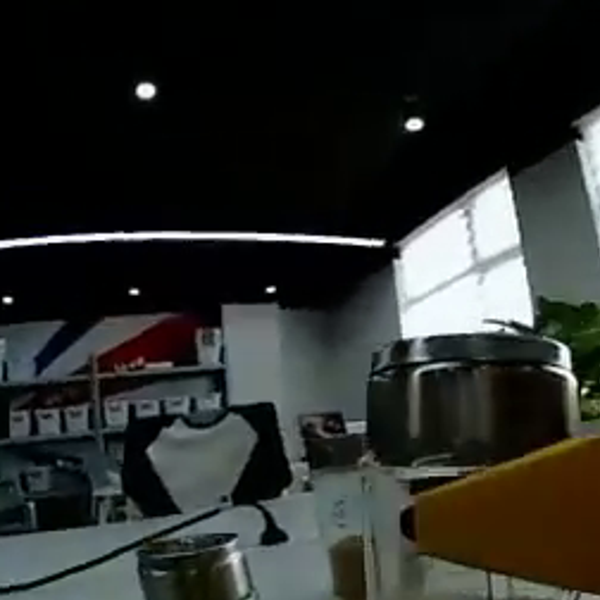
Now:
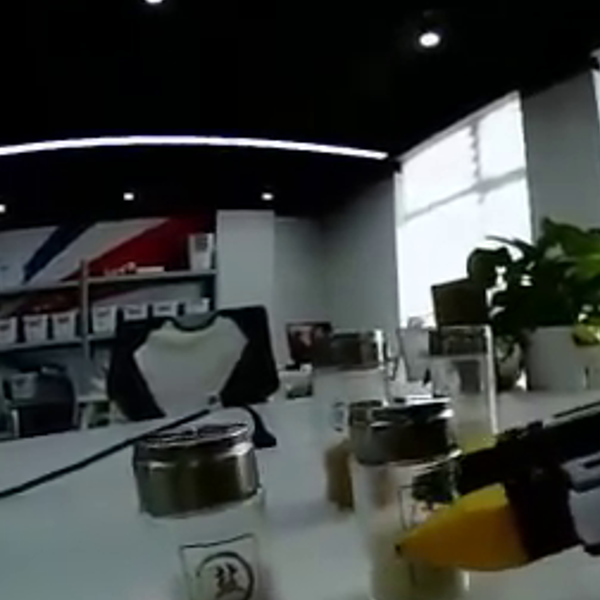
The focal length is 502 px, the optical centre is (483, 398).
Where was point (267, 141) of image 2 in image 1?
[268, 234]
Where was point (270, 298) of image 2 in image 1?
[278, 394]
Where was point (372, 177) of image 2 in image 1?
[372, 266]
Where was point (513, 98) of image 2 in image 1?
[502, 176]
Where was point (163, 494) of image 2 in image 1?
[168, 595]
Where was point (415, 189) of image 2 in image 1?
[414, 275]
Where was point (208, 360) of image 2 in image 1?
[219, 457]
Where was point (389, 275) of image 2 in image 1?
hidden
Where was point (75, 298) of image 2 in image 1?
[86, 392]
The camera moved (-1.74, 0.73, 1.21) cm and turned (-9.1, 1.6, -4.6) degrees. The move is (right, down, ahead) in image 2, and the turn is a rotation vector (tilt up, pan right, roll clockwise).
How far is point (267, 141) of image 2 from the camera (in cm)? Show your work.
Match in image 1: (268, 234)
Lens distortion: too large to triangulate
Depth by eye ~ 321.5 cm
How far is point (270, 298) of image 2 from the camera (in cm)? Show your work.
Match in image 1: (278, 394)
Lens distortion: too large to triangulate
Depth by eye ~ 483.2 cm
